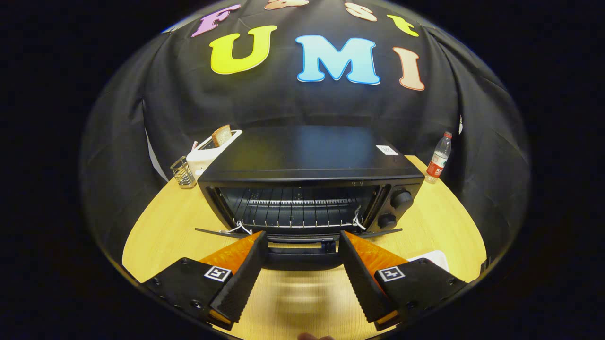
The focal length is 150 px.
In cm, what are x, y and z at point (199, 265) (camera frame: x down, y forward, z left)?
(6.4, 5.5, 6.4)

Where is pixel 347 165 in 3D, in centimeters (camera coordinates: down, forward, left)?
(-1.0, 19.1, -5.2)

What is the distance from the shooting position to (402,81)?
1.563 feet

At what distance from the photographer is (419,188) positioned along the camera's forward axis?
7.33 inches

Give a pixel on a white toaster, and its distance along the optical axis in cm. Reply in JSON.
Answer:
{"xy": [208, 150], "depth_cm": 30.1}

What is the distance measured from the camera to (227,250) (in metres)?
0.091

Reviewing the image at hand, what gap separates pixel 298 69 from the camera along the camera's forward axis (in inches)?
17.84

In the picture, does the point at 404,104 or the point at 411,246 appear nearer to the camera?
the point at 411,246

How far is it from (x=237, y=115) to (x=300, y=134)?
1.328 ft

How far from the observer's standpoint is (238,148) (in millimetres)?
242

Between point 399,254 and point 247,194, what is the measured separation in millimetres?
374

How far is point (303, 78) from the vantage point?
47.7 centimetres

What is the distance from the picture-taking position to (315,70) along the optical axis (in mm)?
460

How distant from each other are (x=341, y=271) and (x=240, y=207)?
24.7 centimetres

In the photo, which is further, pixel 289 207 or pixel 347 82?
pixel 347 82

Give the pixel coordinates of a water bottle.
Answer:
(439, 158)

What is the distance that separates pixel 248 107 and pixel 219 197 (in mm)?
482

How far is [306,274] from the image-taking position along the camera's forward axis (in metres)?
0.214

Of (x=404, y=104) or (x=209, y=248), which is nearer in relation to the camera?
(x=209, y=248)

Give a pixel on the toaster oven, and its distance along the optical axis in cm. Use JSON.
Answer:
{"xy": [309, 182], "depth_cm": 16.9}
